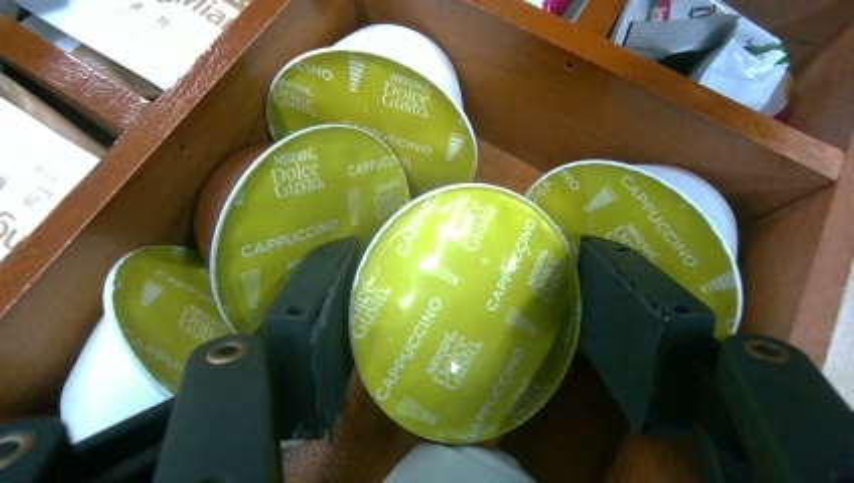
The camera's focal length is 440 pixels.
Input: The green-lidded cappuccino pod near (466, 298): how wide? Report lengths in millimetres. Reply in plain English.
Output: The green-lidded cappuccino pod near (466, 298) is approximately 45 mm in width.
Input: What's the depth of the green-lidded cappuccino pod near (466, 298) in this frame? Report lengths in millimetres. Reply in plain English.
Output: The range from the camera to the green-lidded cappuccino pod near (466, 298) is 80 mm.
